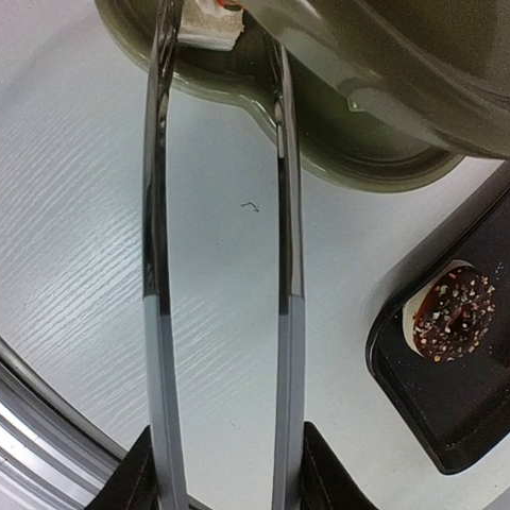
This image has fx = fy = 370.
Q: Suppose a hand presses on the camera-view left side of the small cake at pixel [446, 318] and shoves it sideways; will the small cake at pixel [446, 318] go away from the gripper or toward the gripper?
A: Away from the gripper
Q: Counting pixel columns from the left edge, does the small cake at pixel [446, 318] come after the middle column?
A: Yes
